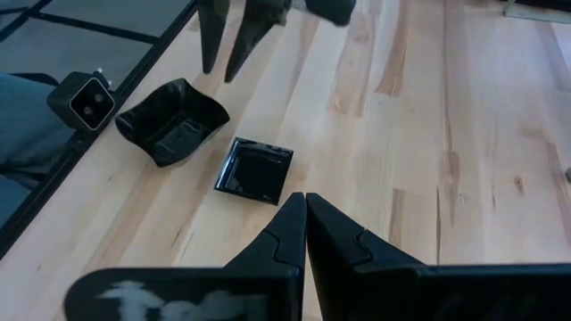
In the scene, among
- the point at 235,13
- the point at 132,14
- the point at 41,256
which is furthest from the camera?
the point at 132,14

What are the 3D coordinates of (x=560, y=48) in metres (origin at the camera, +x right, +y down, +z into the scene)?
(0.403, -0.160, 0.418)

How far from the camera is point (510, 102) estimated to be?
1.180ft

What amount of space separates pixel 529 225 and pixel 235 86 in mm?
343

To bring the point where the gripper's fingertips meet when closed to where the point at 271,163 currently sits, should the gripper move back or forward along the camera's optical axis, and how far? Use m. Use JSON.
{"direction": "forward", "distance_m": 0.181}

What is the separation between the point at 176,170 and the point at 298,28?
10.96 inches

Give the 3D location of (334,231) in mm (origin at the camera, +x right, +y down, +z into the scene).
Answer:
(13, 18, 74)

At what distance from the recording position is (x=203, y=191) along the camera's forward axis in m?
0.283

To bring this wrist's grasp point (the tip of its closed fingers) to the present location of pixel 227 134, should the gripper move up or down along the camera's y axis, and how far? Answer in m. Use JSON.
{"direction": "up", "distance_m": 0.046}

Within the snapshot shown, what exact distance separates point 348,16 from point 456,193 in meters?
0.203

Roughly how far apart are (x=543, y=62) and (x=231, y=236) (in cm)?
48.1

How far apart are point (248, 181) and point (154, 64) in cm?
21.9

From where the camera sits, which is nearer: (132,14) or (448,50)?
(448,50)

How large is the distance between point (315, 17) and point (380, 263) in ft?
1.488

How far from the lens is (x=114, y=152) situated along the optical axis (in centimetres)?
30.3

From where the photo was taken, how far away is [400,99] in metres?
0.357

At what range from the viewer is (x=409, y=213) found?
0.909 ft

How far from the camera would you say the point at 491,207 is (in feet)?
0.929

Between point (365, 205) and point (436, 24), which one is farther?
point (436, 24)

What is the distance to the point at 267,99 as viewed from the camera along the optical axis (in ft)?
1.148

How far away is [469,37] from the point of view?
0.429 metres

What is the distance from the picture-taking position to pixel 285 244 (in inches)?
2.60

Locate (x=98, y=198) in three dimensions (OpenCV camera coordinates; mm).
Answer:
(-177, 38, 275)

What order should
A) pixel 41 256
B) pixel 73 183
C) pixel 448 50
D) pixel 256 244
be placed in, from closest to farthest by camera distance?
pixel 256 244
pixel 41 256
pixel 73 183
pixel 448 50

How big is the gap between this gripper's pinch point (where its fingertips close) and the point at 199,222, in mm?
185

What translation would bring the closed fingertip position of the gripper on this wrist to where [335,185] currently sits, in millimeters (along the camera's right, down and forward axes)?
(41, 9, 181)

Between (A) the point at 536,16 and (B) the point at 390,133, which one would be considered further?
(A) the point at 536,16
